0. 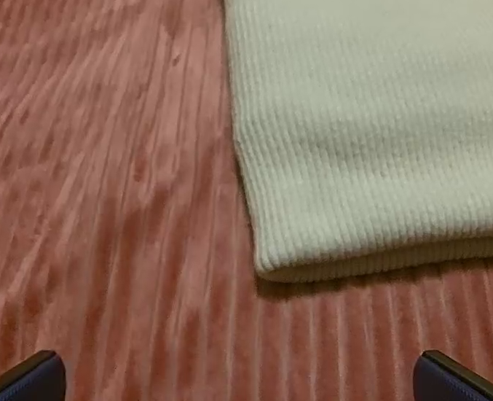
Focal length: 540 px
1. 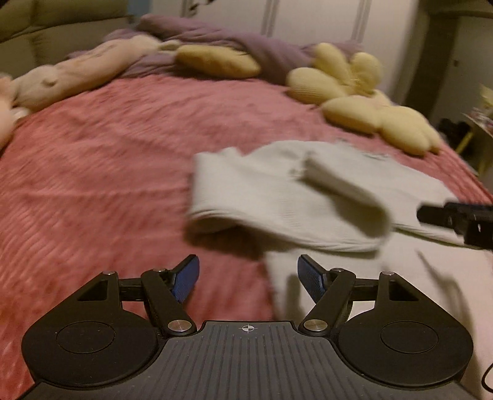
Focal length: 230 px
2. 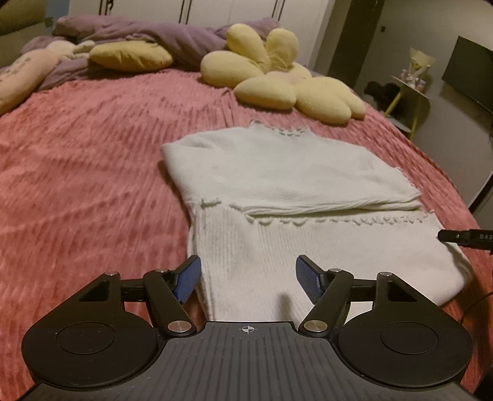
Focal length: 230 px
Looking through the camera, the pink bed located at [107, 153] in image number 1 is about 28 cm away.
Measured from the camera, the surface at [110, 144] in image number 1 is 30 cm away.
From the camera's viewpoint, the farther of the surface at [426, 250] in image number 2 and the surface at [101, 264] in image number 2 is the surface at [426, 250] in image number 2.
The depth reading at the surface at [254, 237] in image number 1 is 20 cm.
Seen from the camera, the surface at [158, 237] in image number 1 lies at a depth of 19 cm.
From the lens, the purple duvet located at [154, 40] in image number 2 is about 59 cm away.
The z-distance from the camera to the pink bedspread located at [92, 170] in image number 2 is 26 cm.
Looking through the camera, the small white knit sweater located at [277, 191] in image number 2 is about 28 cm away.
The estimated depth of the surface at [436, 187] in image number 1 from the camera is 34 cm.
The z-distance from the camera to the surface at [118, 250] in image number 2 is 19 cm.
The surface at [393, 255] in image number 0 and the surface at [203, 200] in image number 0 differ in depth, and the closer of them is the surface at [393, 255] in image number 0.
